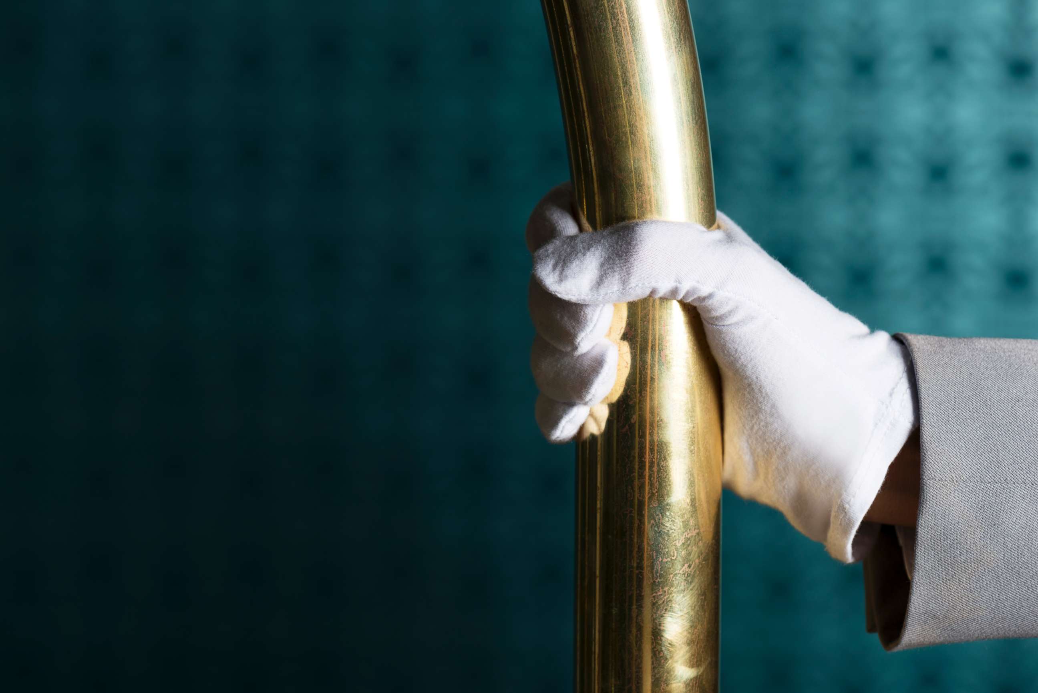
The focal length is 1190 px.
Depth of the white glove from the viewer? 39.8 centimetres
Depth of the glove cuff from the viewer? 42.1 centimetres
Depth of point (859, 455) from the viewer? 42.5 centimetres
